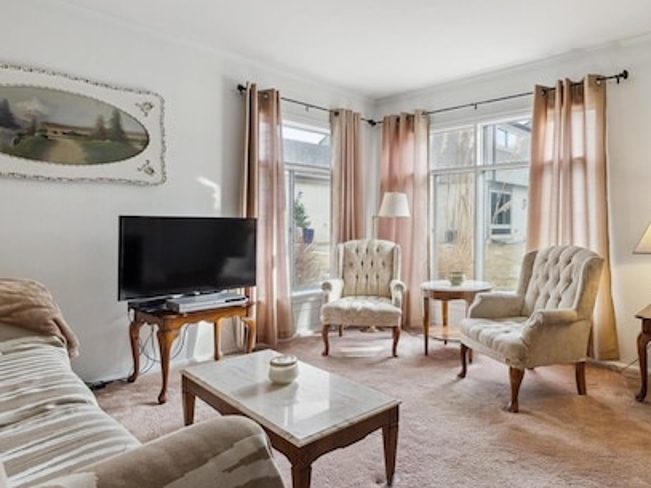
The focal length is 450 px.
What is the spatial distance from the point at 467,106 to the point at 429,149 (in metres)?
0.61

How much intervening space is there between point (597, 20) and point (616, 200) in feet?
4.44

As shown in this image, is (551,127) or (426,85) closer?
(551,127)

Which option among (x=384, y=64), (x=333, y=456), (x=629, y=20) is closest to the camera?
(x=333, y=456)

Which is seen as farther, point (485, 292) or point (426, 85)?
point (426, 85)

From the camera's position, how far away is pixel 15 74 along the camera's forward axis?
10.2 ft

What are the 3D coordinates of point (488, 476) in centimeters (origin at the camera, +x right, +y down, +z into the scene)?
(75, 106, 200)

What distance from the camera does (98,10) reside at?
336cm

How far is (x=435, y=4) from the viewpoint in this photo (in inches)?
114

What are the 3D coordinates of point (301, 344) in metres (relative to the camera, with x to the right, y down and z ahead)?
(-0.19, 0.93, 4.30)

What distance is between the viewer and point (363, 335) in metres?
4.60

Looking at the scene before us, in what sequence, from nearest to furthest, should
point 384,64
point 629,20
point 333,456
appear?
point 333,456 → point 629,20 → point 384,64

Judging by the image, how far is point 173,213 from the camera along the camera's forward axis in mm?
3825

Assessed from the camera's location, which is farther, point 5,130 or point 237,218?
point 237,218

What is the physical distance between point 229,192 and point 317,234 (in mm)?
1132

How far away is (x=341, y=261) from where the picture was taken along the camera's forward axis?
4447mm

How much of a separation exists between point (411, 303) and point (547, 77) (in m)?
2.57

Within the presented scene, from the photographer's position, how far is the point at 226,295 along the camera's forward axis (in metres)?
3.50

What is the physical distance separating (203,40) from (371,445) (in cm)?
324

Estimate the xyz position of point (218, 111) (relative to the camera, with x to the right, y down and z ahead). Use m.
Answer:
(-0.88, -1.13, 4.02)

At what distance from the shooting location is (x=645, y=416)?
8.09 feet

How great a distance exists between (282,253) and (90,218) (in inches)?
60.0

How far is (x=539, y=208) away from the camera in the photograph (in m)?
3.68
